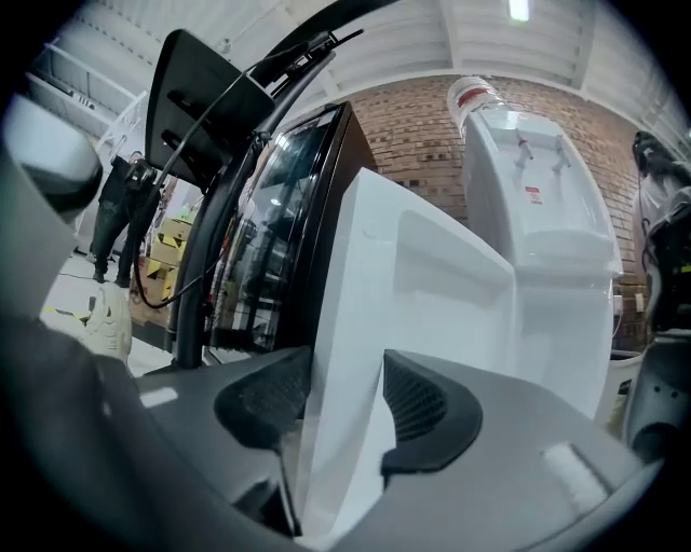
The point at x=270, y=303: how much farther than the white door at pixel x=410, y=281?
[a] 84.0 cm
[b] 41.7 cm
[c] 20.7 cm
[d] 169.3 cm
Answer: [c] 20.7 cm
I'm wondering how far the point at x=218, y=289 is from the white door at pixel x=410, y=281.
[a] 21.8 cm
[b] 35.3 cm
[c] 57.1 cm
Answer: [c] 57.1 cm
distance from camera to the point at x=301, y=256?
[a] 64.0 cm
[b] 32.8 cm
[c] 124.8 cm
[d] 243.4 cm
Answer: [b] 32.8 cm
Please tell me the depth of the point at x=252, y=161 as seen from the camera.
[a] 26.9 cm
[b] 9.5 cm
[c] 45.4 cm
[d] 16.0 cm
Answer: [a] 26.9 cm
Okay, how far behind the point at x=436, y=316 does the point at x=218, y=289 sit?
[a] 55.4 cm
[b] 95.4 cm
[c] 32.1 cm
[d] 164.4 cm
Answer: [c] 32.1 cm
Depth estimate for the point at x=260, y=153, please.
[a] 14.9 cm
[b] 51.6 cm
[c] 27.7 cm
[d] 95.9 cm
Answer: [c] 27.7 cm
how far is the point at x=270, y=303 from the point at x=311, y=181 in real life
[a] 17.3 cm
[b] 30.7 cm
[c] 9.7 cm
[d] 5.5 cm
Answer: [b] 30.7 cm
